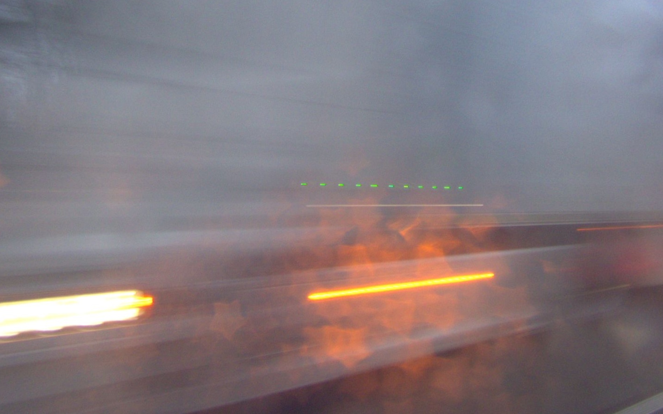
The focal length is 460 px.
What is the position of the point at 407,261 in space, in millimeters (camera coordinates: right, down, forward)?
(544, 379, 3390)

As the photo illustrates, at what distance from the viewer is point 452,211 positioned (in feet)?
12.1

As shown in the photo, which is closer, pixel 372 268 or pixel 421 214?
pixel 372 268

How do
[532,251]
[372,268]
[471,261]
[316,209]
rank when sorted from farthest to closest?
[532,251]
[471,261]
[372,268]
[316,209]

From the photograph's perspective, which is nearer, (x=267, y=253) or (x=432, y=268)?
(x=267, y=253)

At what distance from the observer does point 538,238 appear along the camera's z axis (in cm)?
431

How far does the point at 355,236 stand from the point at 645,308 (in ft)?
14.6

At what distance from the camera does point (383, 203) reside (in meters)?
3.26

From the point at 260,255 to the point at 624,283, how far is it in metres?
4.68

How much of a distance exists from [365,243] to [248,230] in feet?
2.81

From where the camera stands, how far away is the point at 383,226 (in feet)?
10.9

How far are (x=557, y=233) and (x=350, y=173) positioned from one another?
249 centimetres

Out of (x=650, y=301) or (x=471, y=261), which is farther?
(x=650, y=301)

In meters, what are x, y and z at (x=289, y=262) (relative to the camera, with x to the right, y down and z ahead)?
(-0.27, 0.34, 2.91)

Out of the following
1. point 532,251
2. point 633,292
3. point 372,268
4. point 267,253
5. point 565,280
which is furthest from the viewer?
point 633,292

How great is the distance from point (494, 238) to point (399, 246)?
140 centimetres

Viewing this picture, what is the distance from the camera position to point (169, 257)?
2.56 metres

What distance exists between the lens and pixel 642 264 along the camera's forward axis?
5.25 metres

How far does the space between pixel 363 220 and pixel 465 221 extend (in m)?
0.99

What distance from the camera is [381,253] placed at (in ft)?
10.7

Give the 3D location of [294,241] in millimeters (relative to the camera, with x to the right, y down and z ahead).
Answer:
(-242, 210, 2922)

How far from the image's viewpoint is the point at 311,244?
2.99 metres

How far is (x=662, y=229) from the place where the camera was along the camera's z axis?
5.64m
